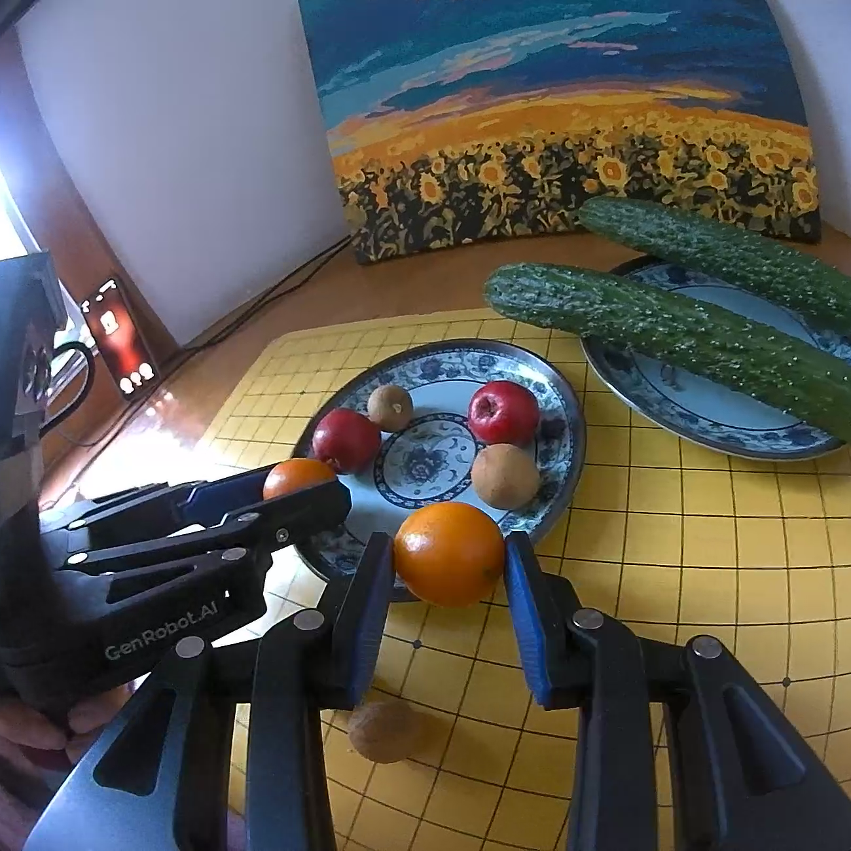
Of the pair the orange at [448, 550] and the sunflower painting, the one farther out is the sunflower painting.
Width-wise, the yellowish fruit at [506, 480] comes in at 2.6cm.
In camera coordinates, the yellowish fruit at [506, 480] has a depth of 15.0cm.
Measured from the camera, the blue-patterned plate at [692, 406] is 16.4cm away.
